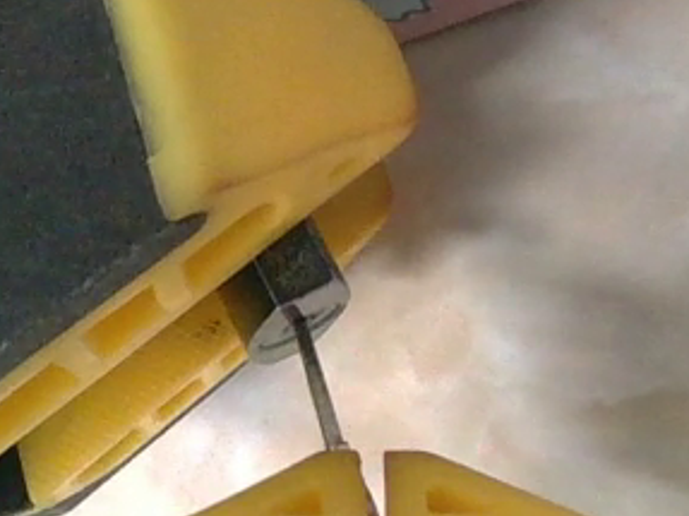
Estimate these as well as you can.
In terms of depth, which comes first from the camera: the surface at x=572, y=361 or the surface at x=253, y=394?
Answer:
the surface at x=572, y=361
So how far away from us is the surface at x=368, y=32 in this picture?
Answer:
about 10 cm
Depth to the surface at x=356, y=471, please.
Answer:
about 9 cm
